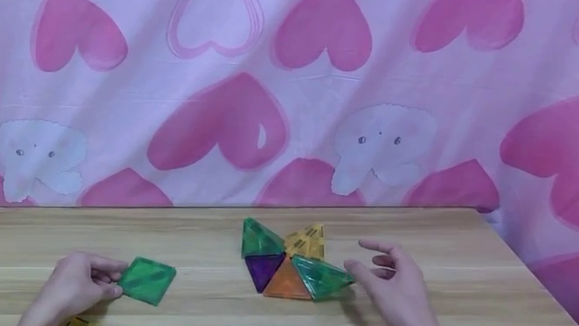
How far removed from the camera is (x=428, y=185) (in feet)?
2.774

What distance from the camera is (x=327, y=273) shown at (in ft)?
2.111

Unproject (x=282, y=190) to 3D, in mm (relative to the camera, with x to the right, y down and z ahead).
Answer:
(-15, 58, 781)

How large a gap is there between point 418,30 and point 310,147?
0.259 metres

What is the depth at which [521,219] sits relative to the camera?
2.736 feet

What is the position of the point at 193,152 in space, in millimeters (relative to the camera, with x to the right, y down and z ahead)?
(-170, -20, 703)

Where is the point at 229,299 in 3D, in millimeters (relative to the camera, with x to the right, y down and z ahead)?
(-89, 225, 601)

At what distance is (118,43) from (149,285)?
0.410 m

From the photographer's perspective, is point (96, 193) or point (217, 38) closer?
point (217, 38)

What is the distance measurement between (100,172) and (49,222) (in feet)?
0.451

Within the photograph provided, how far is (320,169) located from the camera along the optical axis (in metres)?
0.772

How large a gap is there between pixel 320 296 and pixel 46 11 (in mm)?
612

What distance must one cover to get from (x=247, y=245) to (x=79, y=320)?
0.939 feet

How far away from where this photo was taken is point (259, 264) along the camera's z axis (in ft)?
2.120

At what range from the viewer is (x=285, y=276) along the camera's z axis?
62.9cm

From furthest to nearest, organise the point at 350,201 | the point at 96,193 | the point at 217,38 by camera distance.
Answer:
1. the point at 350,201
2. the point at 96,193
3. the point at 217,38

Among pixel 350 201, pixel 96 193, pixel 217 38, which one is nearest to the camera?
pixel 217 38

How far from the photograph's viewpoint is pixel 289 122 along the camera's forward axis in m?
0.705

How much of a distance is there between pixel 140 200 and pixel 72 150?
16.5cm

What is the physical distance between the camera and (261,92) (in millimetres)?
662

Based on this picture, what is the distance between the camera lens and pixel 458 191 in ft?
2.849
